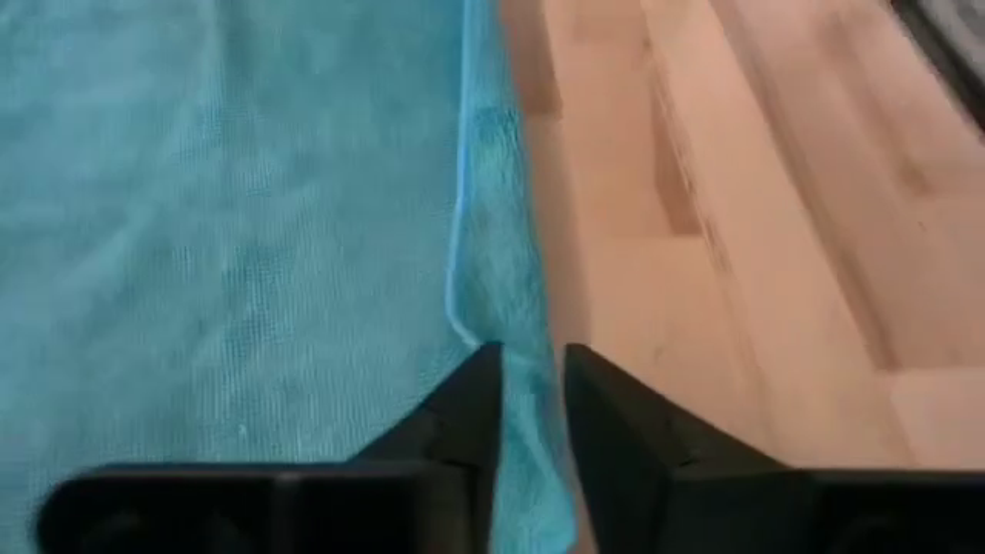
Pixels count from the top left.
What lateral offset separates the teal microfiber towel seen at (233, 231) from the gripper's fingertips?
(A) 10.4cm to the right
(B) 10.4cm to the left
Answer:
B
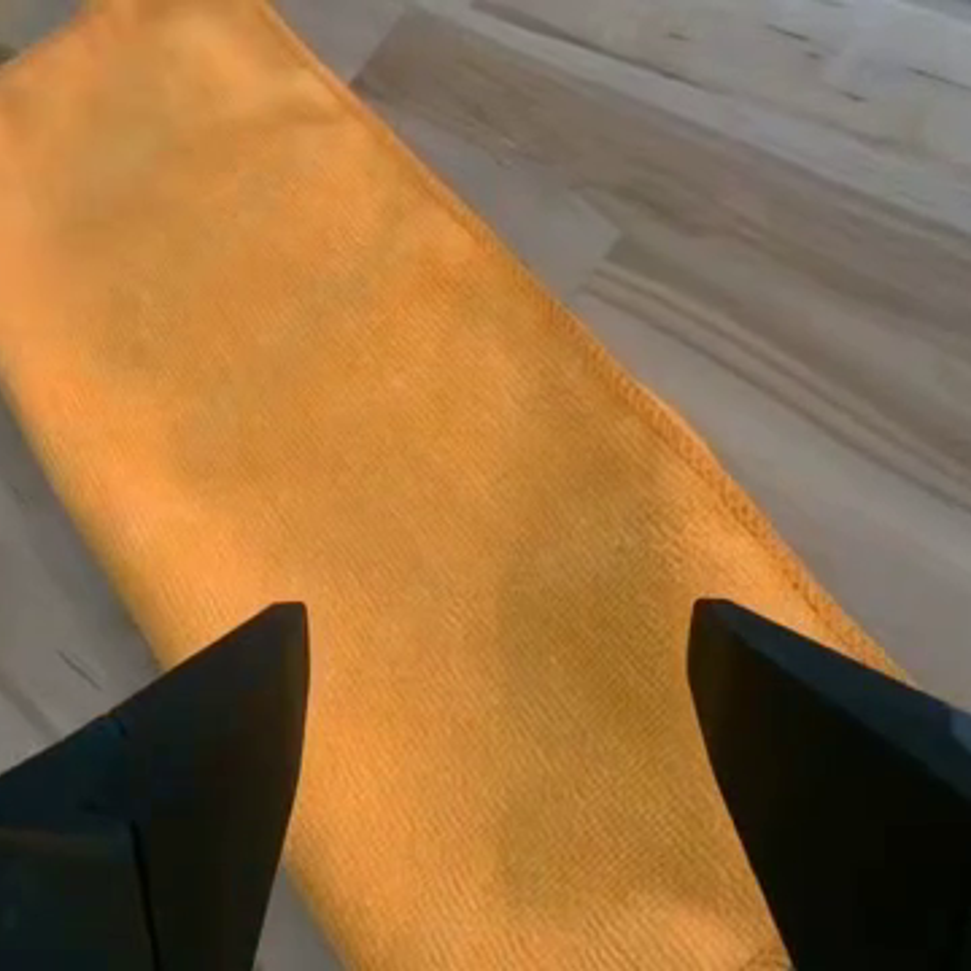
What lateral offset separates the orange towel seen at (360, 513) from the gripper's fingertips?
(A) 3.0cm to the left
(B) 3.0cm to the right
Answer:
A
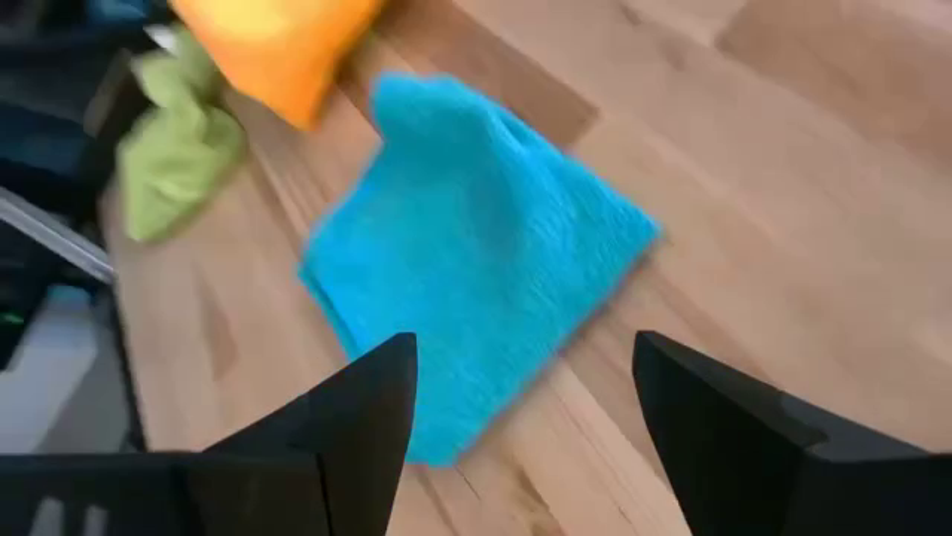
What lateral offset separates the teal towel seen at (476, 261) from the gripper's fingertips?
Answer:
1.5cm to the left
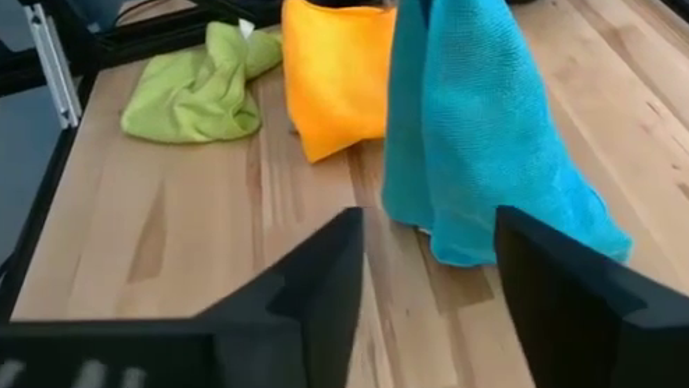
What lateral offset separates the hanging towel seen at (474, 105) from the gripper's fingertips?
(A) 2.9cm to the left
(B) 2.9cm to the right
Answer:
B
